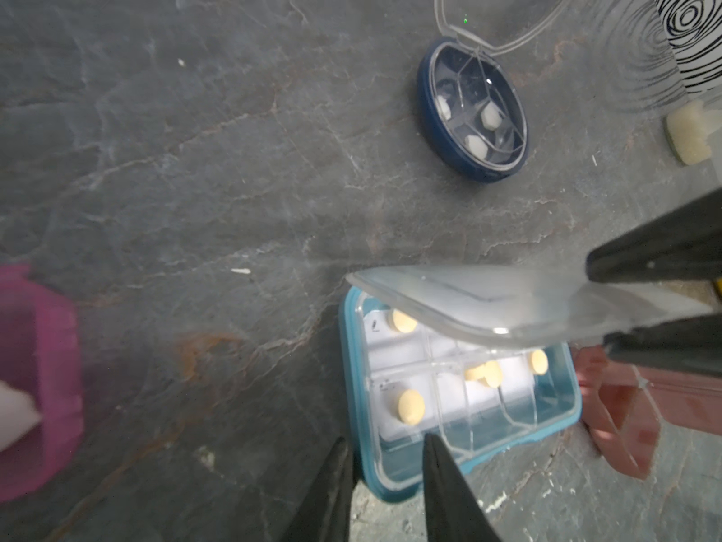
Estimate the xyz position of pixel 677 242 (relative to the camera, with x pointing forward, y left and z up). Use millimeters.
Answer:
(68, -78, 7)

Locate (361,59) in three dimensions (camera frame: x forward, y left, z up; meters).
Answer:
(0.148, -0.001, 0.096)

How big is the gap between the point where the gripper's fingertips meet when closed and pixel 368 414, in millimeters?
11

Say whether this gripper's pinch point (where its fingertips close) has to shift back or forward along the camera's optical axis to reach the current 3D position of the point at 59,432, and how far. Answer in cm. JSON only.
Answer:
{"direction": "back", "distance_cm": 2.7}

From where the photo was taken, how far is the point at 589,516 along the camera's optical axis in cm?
15.1

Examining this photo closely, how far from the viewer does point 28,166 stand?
0.295ft

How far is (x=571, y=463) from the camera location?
15.3 cm

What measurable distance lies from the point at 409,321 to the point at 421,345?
0.040 feet

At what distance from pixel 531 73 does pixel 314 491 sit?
272 millimetres

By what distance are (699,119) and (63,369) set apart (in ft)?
1.696

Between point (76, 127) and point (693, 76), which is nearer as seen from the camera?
point (76, 127)

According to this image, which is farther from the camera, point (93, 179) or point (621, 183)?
point (621, 183)

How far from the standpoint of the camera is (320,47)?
13.9cm

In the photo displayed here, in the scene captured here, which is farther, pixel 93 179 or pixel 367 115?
pixel 367 115

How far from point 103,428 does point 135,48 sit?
11.0 centimetres

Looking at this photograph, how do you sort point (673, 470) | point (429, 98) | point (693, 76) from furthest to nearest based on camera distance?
1. point (693, 76)
2. point (673, 470)
3. point (429, 98)

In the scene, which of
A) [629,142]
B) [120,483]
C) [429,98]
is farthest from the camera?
[629,142]

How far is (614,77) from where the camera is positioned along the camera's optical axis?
0.934ft

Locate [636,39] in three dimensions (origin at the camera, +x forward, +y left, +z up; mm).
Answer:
(340, -333, 262)

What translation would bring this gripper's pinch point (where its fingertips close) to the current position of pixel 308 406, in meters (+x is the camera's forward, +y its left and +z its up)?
(0.011, 0.026, 0.008)

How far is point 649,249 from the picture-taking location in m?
0.072

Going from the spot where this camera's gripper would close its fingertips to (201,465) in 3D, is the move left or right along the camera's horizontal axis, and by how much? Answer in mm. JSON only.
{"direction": "left", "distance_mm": 54}

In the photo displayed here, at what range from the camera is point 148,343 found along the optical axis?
0.302 ft

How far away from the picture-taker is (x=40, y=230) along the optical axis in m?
0.088

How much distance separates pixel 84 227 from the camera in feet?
0.301

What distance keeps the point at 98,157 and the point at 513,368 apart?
0.173 meters

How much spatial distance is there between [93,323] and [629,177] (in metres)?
0.370
